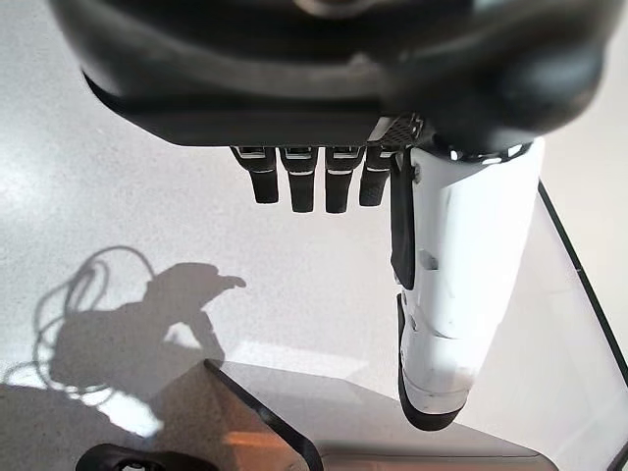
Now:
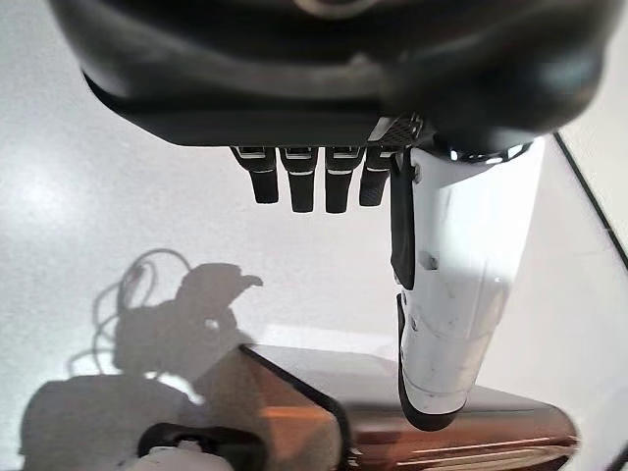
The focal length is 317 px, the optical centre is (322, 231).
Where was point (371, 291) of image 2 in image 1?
[349, 311]
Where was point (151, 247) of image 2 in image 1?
[114, 244]
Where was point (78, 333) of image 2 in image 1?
[20, 332]
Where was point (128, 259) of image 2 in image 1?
[86, 255]
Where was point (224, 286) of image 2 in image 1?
[193, 293]
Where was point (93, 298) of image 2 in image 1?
[41, 295]
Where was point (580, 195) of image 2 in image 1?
[553, 233]
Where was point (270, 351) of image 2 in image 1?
[237, 370]
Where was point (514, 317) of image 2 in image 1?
[488, 348]
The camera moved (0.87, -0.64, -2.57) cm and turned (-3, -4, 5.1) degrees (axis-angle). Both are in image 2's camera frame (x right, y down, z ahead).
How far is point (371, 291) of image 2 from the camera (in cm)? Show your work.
Match in image 1: (349, 311)
Lens distortion: small
Without the rotation = (349, 311) rotated by (3, 4, -5.1) degrees = (377, 291)
Shift in x = 377 - 371 = 6 px, too small to triangulate
Depth ≈ 67.0 cm
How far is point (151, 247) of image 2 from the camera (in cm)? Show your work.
Match in image 1: (114, 244)
Lens distortion: small
Without the rotation = (114, 244) rotated by (3, 4, -5.1) degrees = (146, 244)
Shift in x = 146 - 151 = -5 px, too small to triangulate
Depth ≈ 51.7 cm
